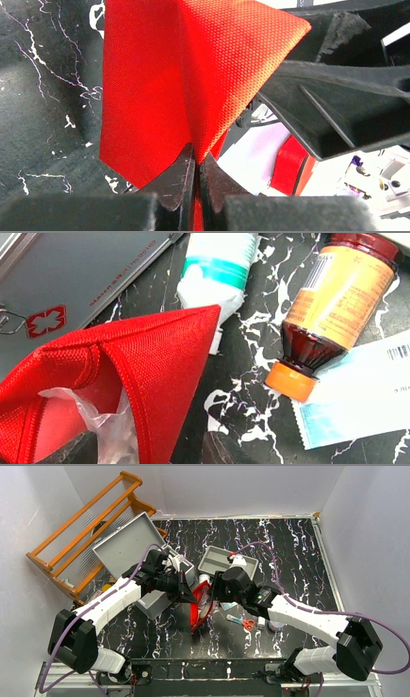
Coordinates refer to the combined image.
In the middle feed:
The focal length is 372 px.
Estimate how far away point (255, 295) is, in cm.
26.6
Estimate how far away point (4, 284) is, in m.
0.23
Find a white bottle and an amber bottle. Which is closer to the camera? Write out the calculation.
White bottle: at (221, 251), depth ~ 23.2 cm
Amber bottle: at (339, 287), depth ~ 20.2 cm
Comparison: 20.2 < 23.2
Answer: amber bottle
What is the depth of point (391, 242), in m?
0.20
